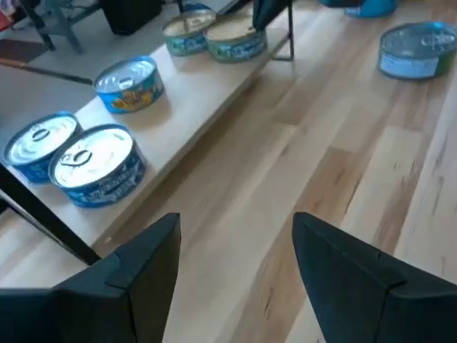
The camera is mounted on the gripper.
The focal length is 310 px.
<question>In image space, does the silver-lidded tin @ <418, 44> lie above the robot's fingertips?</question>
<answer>yes</answer>
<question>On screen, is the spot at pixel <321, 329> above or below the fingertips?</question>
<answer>below</answer>
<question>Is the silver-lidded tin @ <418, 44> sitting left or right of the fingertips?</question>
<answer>right</answer>
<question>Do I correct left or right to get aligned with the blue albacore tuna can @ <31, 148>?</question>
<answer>left</answer>
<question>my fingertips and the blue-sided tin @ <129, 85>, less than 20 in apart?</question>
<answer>yes</answer>
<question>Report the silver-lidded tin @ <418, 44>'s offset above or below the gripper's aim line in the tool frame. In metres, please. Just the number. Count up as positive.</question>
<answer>0.077</answer>
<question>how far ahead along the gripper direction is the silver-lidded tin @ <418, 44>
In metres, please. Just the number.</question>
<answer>0.303</answer>
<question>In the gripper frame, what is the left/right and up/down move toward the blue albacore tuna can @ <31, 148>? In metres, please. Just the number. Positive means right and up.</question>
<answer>-0.204, -0.030</answer>
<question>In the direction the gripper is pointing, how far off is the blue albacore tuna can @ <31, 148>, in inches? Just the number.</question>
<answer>8.7</answer>
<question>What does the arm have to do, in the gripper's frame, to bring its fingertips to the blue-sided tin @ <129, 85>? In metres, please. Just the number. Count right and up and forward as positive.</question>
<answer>-0.111, 0.030, 0.287</answer>
